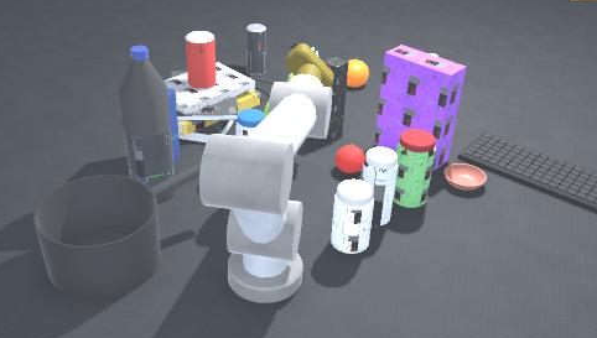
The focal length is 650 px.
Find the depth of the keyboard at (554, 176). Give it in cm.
I'd estimate 139 centimeters.
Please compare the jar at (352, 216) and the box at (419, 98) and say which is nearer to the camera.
Pretty sure it's the jar.
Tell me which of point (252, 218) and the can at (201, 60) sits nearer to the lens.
Point (252, 218) is closer.
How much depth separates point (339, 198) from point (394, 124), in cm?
Point (394, 124) sits 31 centimeters further back.
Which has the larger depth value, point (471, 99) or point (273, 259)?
It would be point (471, 99).
